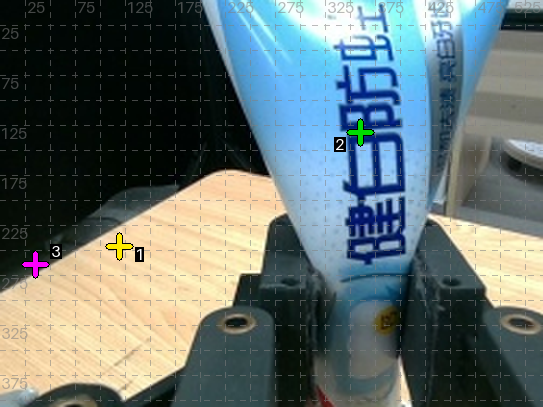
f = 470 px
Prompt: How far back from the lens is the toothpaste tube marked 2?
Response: Estimated at 0.076 meters.

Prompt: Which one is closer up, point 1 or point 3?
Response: That's point 1.

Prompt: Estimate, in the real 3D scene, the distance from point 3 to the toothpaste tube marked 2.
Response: 1.688 meters or so.

